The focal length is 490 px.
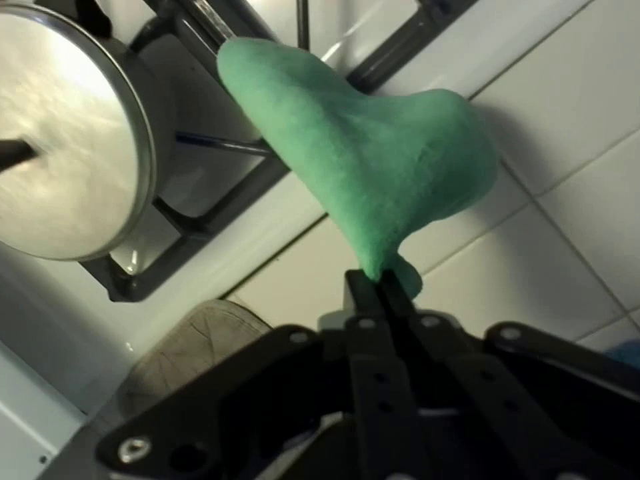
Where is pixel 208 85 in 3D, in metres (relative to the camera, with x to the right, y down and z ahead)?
(-0.082, -0.114, 0.355)

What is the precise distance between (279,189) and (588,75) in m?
0.21

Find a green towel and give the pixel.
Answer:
(362,146)

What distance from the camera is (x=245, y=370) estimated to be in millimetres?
106

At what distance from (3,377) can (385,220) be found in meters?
0.34

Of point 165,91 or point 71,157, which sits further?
point 165,91

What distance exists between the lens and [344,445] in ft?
0.29

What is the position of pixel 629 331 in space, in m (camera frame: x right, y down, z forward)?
(0.222, 0.066, 0.367)

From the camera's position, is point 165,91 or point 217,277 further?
point 217,277

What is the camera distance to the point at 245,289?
0.41m

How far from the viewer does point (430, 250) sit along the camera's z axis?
1.212ft

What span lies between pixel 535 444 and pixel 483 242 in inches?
11.62

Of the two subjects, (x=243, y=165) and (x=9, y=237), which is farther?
(x=243, y=165)

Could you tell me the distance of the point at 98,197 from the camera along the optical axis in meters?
0.29

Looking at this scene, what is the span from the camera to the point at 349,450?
0.284 ft

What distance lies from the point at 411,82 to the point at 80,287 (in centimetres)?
34.4

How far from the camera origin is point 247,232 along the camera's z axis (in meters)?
0.40

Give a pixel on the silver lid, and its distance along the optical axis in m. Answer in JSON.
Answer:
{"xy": [49, 127], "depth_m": 0.274}

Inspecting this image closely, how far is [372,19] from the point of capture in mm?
336
